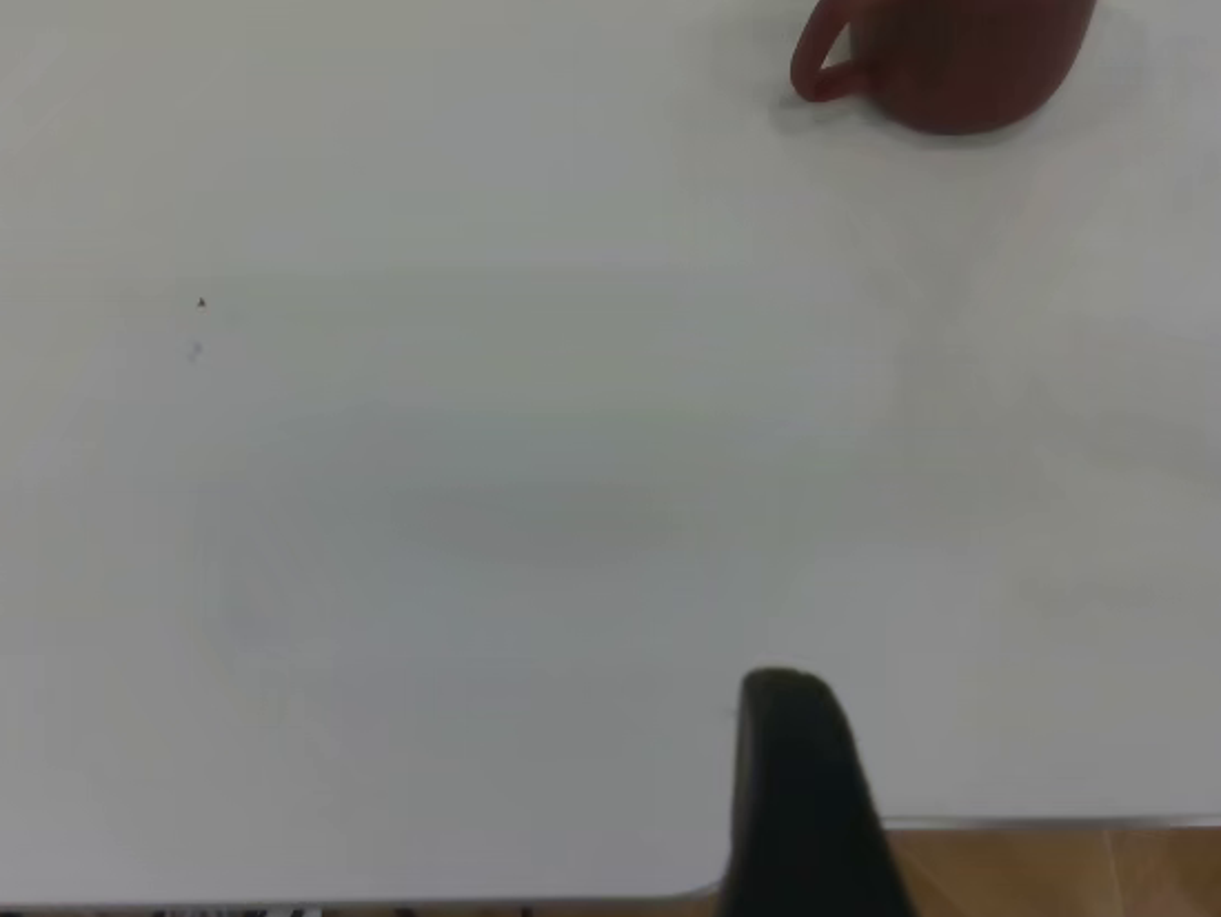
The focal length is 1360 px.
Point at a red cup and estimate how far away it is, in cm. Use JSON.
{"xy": [962, 49], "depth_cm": 53.7}
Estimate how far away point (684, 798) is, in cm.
47.7
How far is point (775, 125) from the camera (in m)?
0.60
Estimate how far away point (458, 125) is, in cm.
60.5
